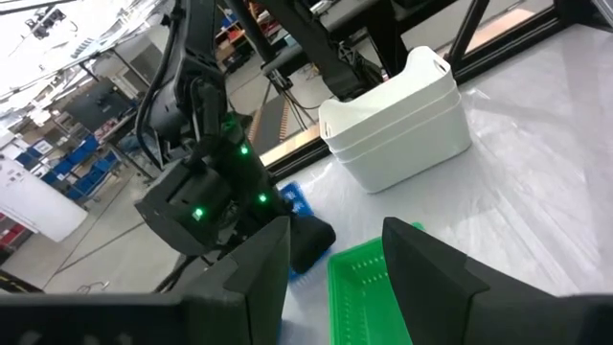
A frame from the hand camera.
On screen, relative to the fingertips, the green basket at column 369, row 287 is lower.
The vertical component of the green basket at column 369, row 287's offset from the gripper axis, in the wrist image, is 200 millimetres down.
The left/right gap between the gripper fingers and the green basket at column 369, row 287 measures 62 millimetres to the right.
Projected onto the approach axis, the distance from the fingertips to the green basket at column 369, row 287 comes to 211 millimetres.
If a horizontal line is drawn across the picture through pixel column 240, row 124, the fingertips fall below it.
